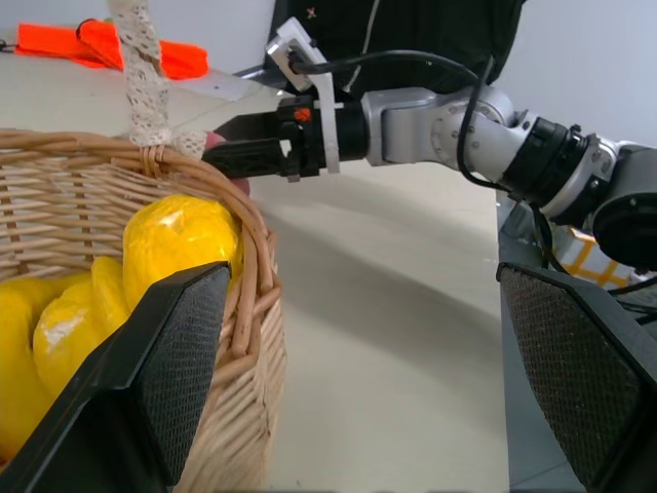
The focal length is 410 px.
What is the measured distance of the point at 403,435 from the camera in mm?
223

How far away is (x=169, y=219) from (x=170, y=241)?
11 mm

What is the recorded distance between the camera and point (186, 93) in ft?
1.99

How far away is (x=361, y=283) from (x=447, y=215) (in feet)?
0.60

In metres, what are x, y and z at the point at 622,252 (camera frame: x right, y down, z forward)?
(0.204, 0.003, 0.279)

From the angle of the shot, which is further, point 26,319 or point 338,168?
point 338,168

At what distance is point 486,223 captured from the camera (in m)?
0.46

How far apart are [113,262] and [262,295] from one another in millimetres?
106

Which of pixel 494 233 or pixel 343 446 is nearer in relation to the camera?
pixel 343 446

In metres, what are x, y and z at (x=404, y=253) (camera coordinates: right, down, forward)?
(0.068, 0.005, 0.367)

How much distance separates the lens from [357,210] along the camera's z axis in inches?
16.31

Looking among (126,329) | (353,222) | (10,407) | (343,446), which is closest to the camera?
(126,329)

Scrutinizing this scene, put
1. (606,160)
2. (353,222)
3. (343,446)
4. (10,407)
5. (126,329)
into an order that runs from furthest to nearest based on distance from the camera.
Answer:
(353,222) → (606,160) → (343,446) → (10,407) → (126,329)

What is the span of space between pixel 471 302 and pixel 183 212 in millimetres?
245

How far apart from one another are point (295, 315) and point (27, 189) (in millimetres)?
172

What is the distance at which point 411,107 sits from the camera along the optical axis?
0.32 metres

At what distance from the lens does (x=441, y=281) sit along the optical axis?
0.34 m

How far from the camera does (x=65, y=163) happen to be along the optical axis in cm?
21.3

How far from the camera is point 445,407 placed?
0.24 meters

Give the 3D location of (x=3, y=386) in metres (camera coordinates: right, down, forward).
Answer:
(-0.131, 0.056, 0.160)

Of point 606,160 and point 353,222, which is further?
point 353,222

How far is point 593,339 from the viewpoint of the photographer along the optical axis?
0.220ft

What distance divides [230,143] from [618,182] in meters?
0.28
